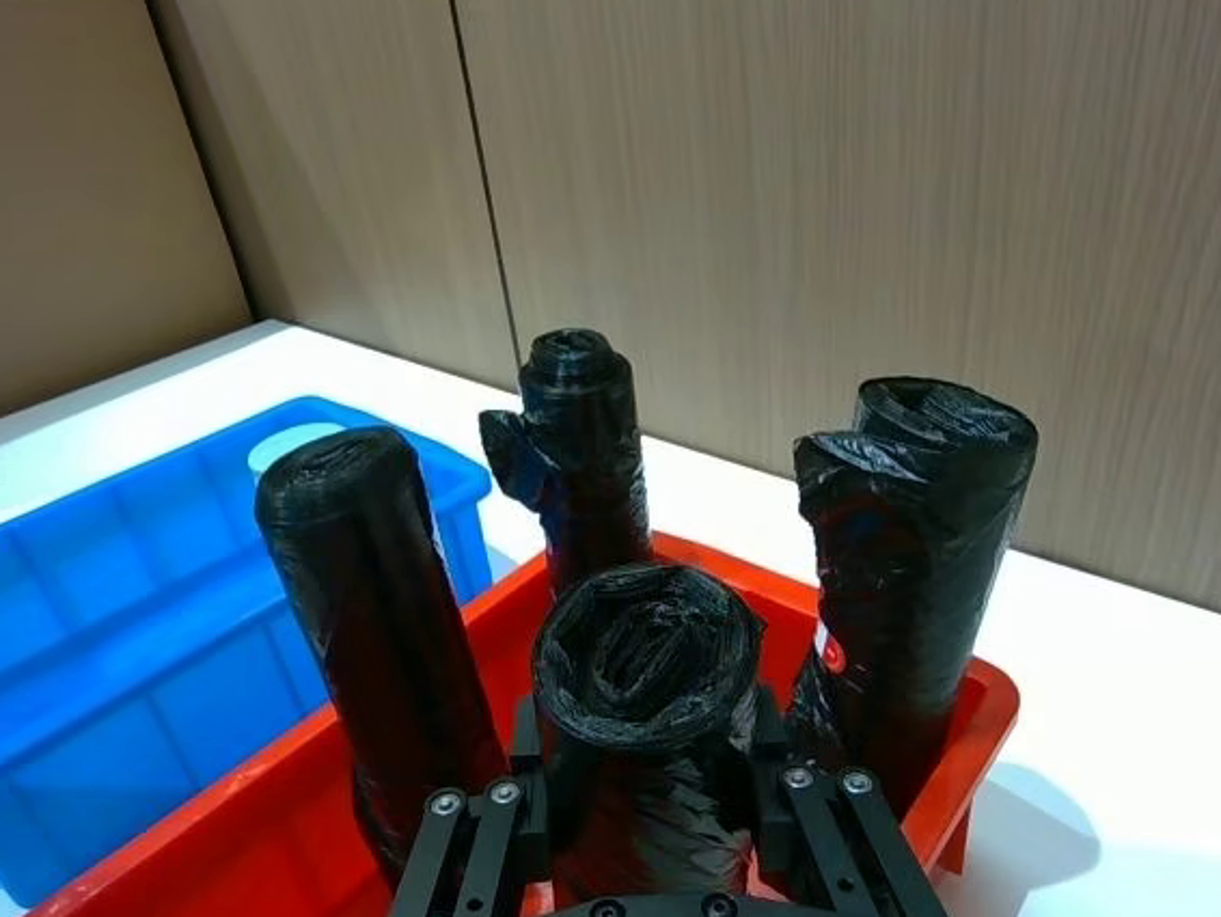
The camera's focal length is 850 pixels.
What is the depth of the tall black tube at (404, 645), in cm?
22.9
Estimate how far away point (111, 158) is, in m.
0.745
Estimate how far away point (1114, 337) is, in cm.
34.9
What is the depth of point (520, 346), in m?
0.626
